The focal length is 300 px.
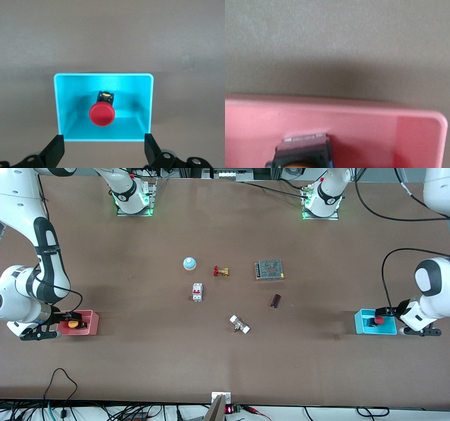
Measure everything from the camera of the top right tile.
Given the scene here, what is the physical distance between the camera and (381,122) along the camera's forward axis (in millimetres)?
214

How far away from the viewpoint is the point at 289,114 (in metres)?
0.21

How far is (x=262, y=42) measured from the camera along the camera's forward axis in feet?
0.68

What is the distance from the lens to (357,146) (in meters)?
0.22

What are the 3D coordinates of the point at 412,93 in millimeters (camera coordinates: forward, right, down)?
(215, 54, 7)

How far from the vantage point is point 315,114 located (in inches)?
8.33

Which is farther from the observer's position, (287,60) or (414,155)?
(287,60)

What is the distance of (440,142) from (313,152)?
0.07 meters

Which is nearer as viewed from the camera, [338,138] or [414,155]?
[414,155]

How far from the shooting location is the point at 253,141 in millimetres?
213

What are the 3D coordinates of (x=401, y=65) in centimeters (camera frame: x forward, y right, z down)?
(21.3, 4.5, -1.3)

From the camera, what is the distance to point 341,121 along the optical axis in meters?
0.21

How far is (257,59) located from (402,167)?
12.4 cm

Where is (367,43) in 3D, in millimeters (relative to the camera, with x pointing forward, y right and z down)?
(211, 21, -27)

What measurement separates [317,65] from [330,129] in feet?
0.15

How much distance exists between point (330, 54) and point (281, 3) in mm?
47

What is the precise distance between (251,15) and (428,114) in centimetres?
13.3

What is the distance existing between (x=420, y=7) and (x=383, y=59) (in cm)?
4.3

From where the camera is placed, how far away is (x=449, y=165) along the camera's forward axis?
8.74 inches

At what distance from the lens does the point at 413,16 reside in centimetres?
21.0
